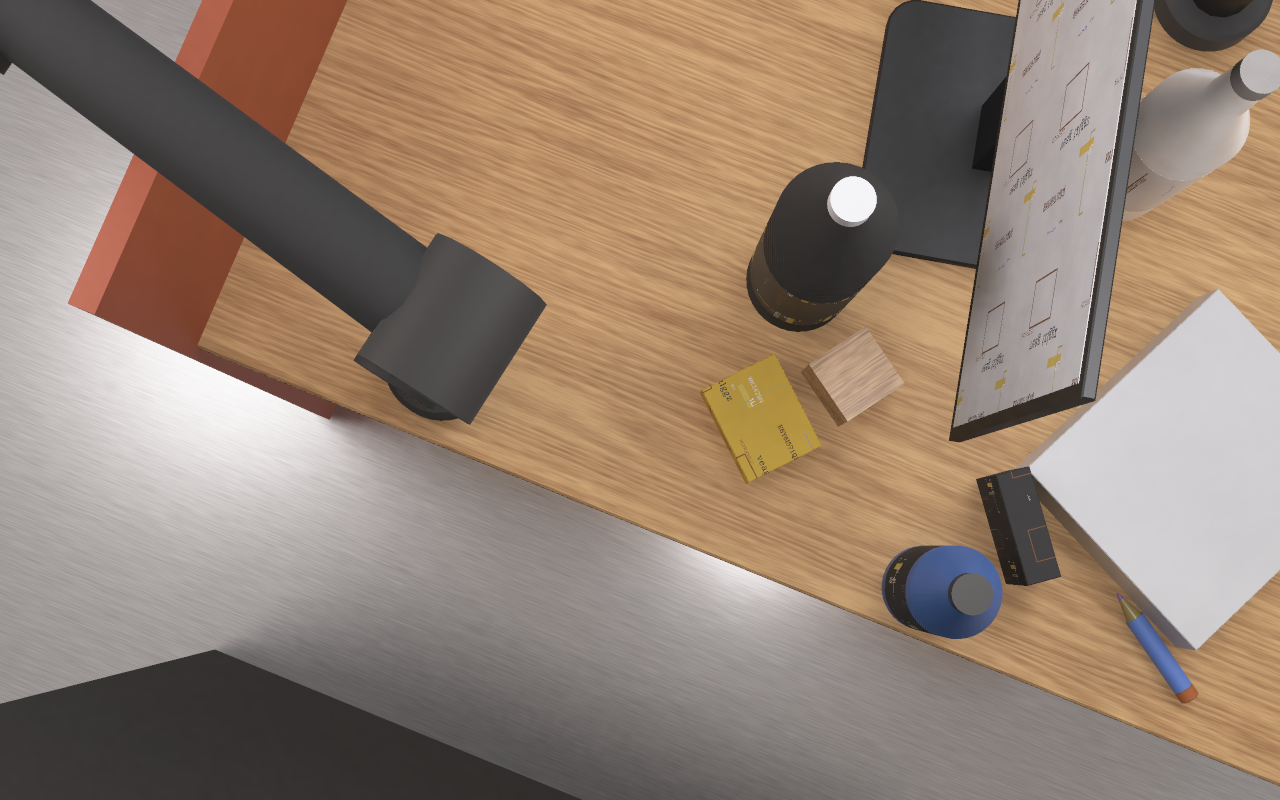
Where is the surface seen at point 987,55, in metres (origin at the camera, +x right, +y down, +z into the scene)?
(0.295, -0.293, 1.343)

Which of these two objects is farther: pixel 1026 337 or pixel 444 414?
pixel 444 414

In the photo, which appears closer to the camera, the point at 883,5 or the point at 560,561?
the point at 883,5

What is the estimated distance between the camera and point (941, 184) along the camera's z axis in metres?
1.332

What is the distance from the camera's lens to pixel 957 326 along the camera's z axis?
1.331 meters

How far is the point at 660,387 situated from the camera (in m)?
1.322

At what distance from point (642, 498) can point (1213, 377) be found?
1.559 ft

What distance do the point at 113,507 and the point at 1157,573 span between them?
4.131 ft

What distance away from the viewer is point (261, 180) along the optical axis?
819 millimetres

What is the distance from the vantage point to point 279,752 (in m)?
1.493

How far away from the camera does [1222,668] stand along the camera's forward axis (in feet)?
4.290

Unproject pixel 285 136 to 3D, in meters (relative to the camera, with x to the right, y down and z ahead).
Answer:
(-0.298, -0.222, 1.330)

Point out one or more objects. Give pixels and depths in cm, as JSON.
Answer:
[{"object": "marker", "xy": [1158, 652], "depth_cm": 129.2}, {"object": "box", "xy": [1018, 527], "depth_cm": 124.6}]

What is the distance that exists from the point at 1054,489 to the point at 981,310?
0.685 feet

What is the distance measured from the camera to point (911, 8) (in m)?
1.346

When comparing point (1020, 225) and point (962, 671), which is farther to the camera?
point (962, 671)

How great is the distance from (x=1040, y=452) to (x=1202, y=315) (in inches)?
6.81

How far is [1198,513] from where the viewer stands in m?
1.272
